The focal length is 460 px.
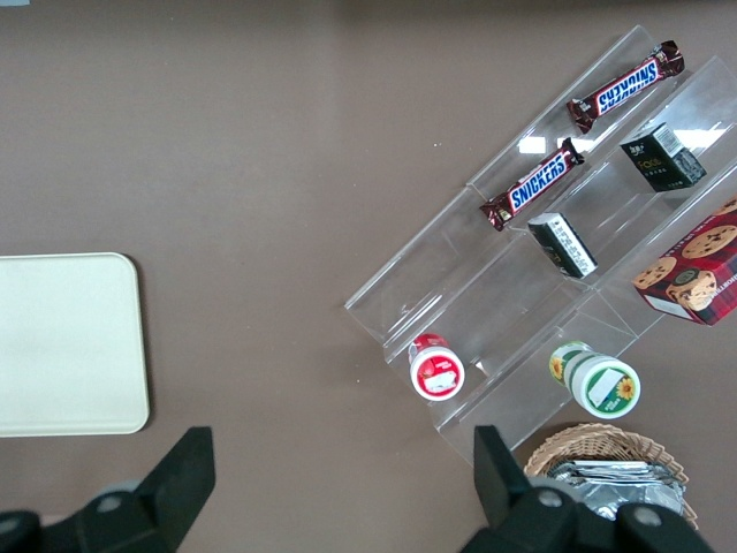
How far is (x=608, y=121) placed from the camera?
0.574 m

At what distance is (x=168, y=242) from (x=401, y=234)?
0.315 metres

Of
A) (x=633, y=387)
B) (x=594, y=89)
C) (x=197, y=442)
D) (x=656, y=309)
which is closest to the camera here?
(x=197, y=442)

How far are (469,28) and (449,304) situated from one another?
35.8 centimetres

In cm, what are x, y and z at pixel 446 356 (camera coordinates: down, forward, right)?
(7.7, 42.3, 6.5)

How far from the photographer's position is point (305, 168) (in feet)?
1.994

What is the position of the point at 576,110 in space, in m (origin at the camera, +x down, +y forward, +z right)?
(-0.197, 0.553, 0.242)

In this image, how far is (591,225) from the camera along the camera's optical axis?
0.602 meters

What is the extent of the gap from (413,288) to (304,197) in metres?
0.191

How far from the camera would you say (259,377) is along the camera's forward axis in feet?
2.095

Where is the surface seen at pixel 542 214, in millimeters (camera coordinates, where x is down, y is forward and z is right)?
(-61, 480, 176)

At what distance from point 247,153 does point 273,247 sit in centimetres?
12.8

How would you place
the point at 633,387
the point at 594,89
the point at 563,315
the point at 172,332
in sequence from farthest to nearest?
the point at 172,332
the point at 594,89
the point at 563,315
the point at 633,387

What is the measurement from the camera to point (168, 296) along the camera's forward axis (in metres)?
0.629

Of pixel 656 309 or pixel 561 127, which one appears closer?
pixel 656 309

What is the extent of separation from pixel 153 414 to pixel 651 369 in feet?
2.273

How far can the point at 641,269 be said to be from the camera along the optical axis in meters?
0.477

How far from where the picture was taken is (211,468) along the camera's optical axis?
140mm

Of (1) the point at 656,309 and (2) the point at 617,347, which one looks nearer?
(1) the point at 656,309

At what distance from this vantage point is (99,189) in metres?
0.617

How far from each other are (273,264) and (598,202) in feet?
1.436

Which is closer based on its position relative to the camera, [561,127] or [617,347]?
[617,347]

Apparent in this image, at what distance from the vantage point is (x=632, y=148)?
0.486 m
